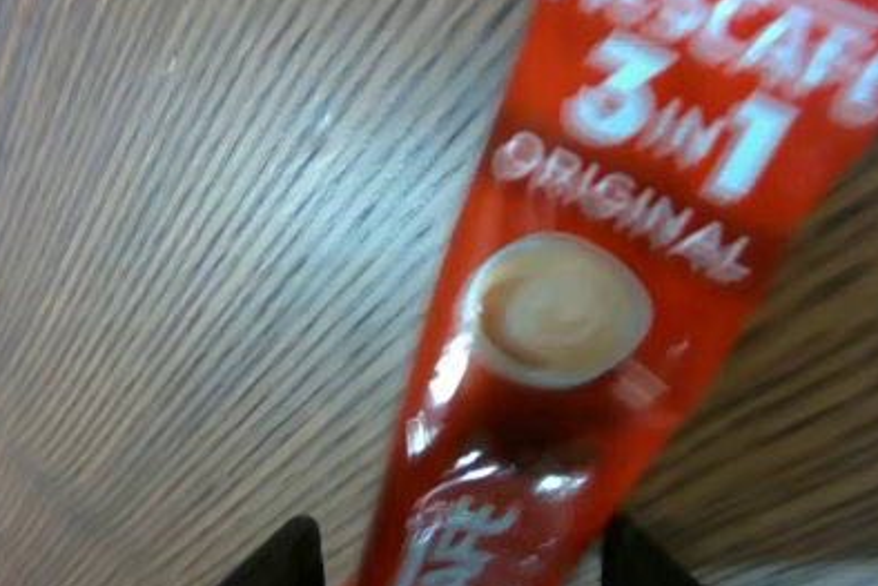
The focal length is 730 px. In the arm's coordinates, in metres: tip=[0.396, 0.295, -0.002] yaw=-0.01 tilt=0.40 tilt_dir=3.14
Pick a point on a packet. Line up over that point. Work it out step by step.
Packet: pixel (754, 7)
Spot straight below the gripper: (461, 551)
Error right in the picture ≈ 0.025 m
Error up in the picture ≈ 0.067 m
Picture right, in the arm's axes = (cos(yaw), sin(yaw)) = (cos(-0.01), sin(-0.01)) = (1.000, -0.010)
Picture up, in the arm's axes = (-sin(yaw), cos(yaw)) = (0.010, 1.000)
Move = error right · picture right + error up · picture up = 0.025 · (1.000, -0.010) + 0.067 · (0.010, 1.000) = (0.026, 0.067) m
Target = tip + move = (0.396, 0.295) + (0.026, 0.067) = (0.422, 0.362) m
Distance to move = √(0.026² + 0.067²) = 0.072 m
Lined up to begin with (within 0.02 m)? 0.072 ≥ 0.02, so no
